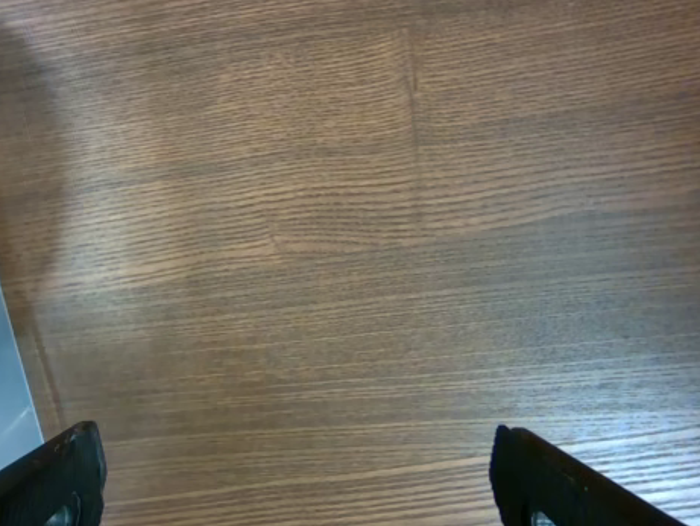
Along the camera's viewing axis, the surface at (369, 122) is 24.2 centimetres out.
The estimated depth of the surface at (353, 441) from the camera is 26.3 centimetres.
The surface at (503, 406) appears at a camera distance of 26.4 centimetres.
The surface at (554, 254) has a depth from the camera of 25.4 centimetres.
